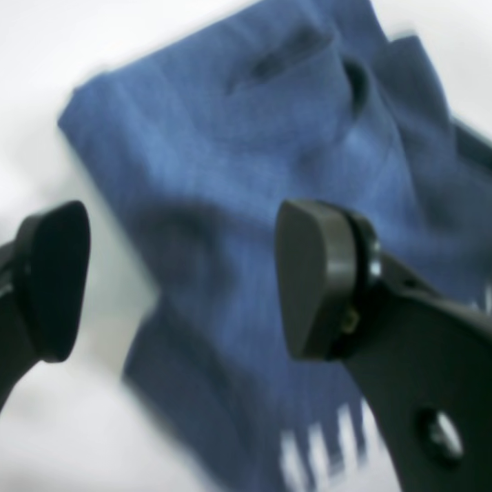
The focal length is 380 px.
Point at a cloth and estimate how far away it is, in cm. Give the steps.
Pixel: (284, 108)
Endpoints: (131, 348), (440, 86)
Size in the image = √((440 − 131)² + (348 − 86)²) = 405 px
Physical size ≈ 22.9 cm
Depth = focal length × physical size ÷ size in the image = 380 × 22.9 ÷ 405 = 21.5 cm
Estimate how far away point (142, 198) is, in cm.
20.8
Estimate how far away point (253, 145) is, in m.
0.218
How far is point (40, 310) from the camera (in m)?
0.081
